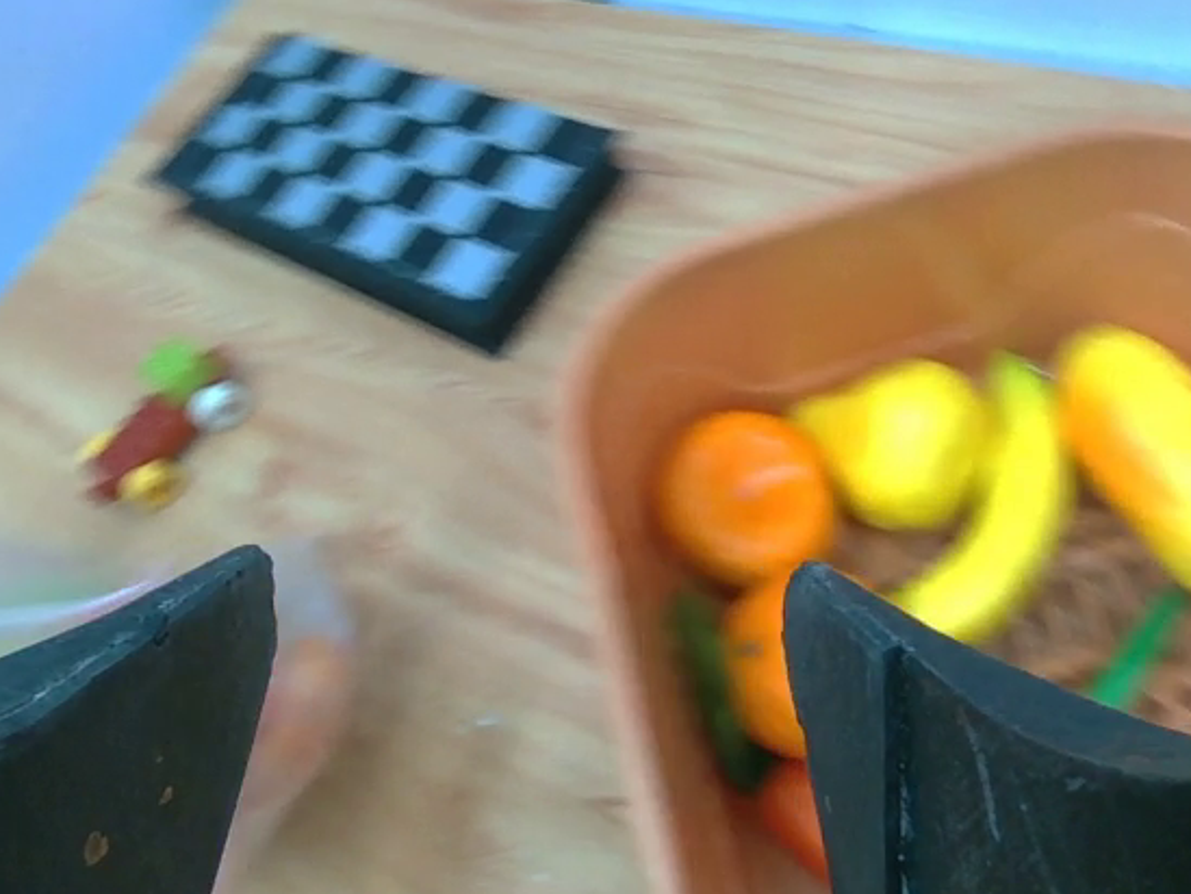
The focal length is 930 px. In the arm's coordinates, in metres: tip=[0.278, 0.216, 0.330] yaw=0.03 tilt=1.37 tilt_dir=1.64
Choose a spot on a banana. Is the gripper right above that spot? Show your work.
Banana: pixel (972, 591)
Going straight down, the gripper lands at: (682, 769)
Error right in the image ~ 0.114 m
Error up in the image ~ 0.077 m
Image right, in the arm's axes = (cos(yaw), sin(yaw)) = (cos(0.03), sin(0.03)) = (1.000, 0.030)
Image up, in the arm's axes = (-sin(yaw), cos(yaw)) = (-0.030, 1.000)
Move = error right * image right + error up * image up = 0.114 * (1.000, 0.030) + 0.077 * (-0.030, 1.000) = (0.112, 0.080) m
Target = tip + move = (0.278, 0.216) + (0.112, 0.080) = (0.390, 0.296) m
Length of the move = sqrt(0.112**2 + 0.080**2) = 0.138 m
Lined up (within 0.02 m)? 0.138 >= 0.02, so no
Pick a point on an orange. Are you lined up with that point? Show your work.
Orange: pixel (743, 493)
Going straight down, the gripper lands at: (682, 769)
Error right in the image ~ 0.027 m
Error up in the image ~ 0.122 m
Image right, in the arm's axes = (cos(yaw), sin(yaw)) = (cos(0.03), sin(0.03)) = (1.000, 0.030)
Image up, in the arm's axes = (-sin(yaw), cos(yaw)) = (-0.030, 1.000)
Move = error right * image right + error up * image up = 0.027 * (1.000, 0.030) + 0.122 * (-0.030, 1.000) = (0.023, 0.123) m
Target = tip + move = (0.278, 0.216) + (0.023, 0.123) = (0.301, 0.339) m
Length of the move = sqrt(0.023**2 + 0.123**2) = 0.125 m
Lined up (within 0.02 m)? 0.125 >= 0.02, so no
